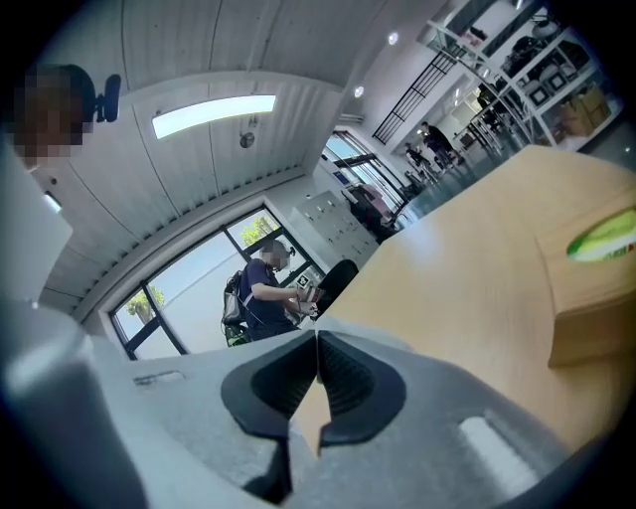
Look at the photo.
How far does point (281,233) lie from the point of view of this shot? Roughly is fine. 2.6 m.
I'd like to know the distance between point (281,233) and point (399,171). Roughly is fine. 4.2 m.
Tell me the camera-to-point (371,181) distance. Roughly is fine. 4.0 m.
